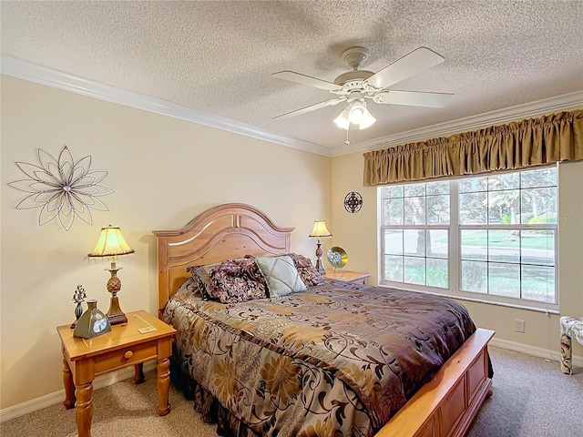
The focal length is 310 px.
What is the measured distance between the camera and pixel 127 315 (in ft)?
8.21

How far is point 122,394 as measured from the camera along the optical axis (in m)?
2.42

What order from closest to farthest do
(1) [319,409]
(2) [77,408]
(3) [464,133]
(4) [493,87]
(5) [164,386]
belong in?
(1) [319,409]
(2) [77,408]
(5) [164,386]
(4) [493,87]
(3) [464,133]

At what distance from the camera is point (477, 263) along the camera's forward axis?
3549 mm

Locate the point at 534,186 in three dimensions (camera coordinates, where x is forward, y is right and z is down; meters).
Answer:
(3.20, 2.54, -0.34)

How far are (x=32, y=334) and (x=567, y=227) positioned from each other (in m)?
4.60

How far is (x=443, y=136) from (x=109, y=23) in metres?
3.44

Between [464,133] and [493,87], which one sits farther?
[464,133]

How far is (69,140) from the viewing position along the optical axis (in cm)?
241

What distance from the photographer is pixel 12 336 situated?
2.15 meters

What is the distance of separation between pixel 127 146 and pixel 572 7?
10.5 feet

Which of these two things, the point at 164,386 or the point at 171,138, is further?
the point at 171,138

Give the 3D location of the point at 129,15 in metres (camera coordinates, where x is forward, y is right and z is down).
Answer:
(1.71, -0.90, -1.13)

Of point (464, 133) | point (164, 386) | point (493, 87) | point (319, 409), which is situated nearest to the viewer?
point (319, 409)

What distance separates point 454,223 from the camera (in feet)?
12.1

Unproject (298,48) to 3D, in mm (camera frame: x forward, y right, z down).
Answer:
(2016, 45, -1118)

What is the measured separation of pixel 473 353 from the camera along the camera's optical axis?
2008 millimetres

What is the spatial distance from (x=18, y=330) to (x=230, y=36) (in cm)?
249

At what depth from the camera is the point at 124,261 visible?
2.67 metres

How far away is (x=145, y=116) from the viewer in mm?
2826

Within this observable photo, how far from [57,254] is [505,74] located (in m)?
3.74

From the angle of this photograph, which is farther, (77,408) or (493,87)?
(493,87)

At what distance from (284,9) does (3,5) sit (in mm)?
1488
